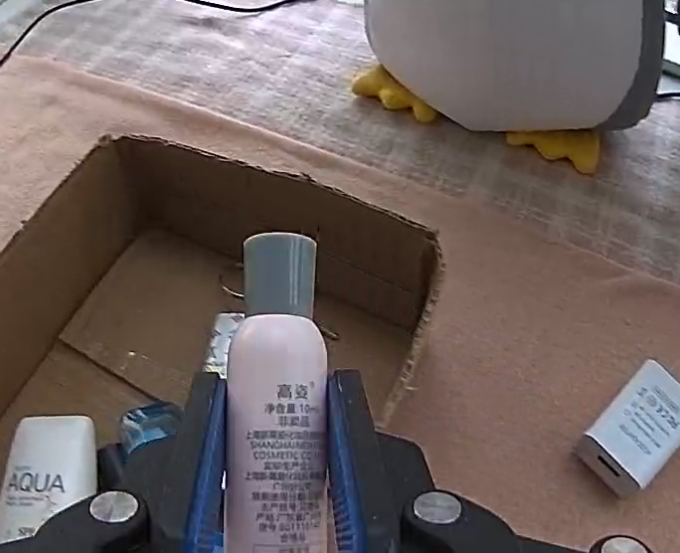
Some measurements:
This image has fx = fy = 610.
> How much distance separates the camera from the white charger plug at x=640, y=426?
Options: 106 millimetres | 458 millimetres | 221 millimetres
221 millimetres
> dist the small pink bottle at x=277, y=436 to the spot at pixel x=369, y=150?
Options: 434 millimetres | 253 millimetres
253 millimetres
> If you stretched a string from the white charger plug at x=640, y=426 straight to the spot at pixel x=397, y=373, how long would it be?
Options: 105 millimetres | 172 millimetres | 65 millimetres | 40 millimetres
105 millimetres
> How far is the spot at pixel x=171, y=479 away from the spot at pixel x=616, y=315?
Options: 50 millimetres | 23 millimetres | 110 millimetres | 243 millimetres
243 millimetres
